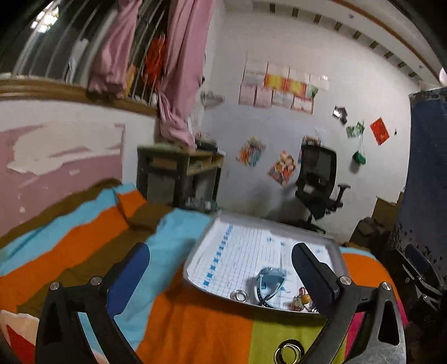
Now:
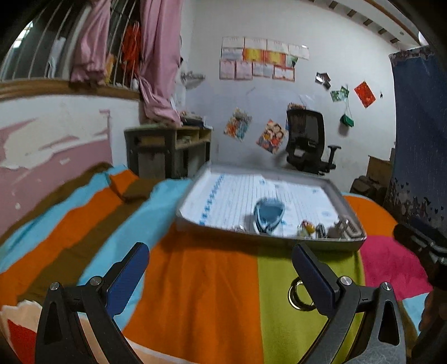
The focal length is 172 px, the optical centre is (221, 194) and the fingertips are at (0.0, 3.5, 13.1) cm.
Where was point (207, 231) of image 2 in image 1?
[210, 295]
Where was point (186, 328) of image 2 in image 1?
out of view
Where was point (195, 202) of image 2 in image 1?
[202, 258]
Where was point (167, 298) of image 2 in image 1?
[168, 348]
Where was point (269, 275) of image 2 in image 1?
[262, 338]
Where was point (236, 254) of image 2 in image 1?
[234, 317]
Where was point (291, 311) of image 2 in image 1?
out of view
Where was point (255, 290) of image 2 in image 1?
[247, 349]
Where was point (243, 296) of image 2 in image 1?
[235, 353]
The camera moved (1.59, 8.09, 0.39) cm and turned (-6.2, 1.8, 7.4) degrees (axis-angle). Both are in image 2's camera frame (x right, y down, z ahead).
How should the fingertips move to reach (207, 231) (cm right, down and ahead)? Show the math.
Same point in image 1: (210, 295)
Lens distortion: too large to triangulate
Estimated depth ~ 25.6 cm
Right of the camera = (x - centre x) * depth / focal length = (207 - 221) * 25.6 / 172 = -2.1 cm
Down from the camera = (y - centre y) * depth / focal length = (231 - 194) * 25.6 / 172 = 5.5 cm
From the fingertips = (right, down, depth) - fingertips = (-2.1, 5.5, 25.6) - (0.0, 3.5, 13.1) = (-2.1, 2.0, 12.5) cm
Between the fingers? no
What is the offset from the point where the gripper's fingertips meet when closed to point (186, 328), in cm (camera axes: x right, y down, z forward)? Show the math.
Same point in image 1: out of view, so can't triangulate
Estimated depth ~ 16.3 cm
Right of the camera ~ -4.3 cm
Down from the camera ~ 16.5 cm
From the fingertips = (right, down, depth) - fingertips = (-4.3, 16.5, 16.3) - (0.0, 3.5, 13.1) = (-4.3, 13.0, 3.2) cm
Between the fingers? no
